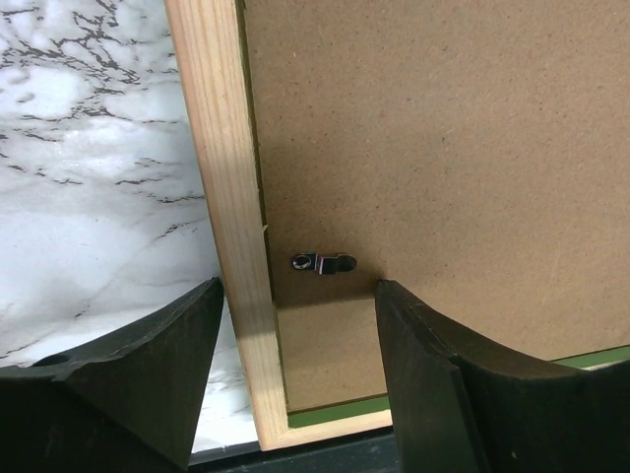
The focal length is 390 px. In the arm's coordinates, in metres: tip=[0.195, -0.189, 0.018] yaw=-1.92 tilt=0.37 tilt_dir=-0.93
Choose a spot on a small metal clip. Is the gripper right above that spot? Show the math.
Small metal clip: pixel (327, 265)
Where the gripper would land: (300, 286)
Offset right in the image: about 0.011 m
Offset up in the image: about 0.009 m
Image right, in the arm's axes = (cos(yaw), sin(yaw)) = (cos(-1.92), sin(-1.92)) = (-0.342, -0.940)
Image up, in the arm's axes = (-sin(yaw), cos(yaw)) = (0.940, -0.342)
Move = offset right * image right + offset up * image up = 0.011 * (-0.342, -0.940) + 0.009 * (0.940, -0.342) = (0.005, -0.013) m
Target = tip + move = (0.195, -0.189) + (0.005, -0.013) = (0.200, -0.202) m
Distance to move = sqrt(0.005^2 + (-0.013)^2) = 0.014 m
Lined up (within 0.02 m)? 0.014 < 0.02, so yes
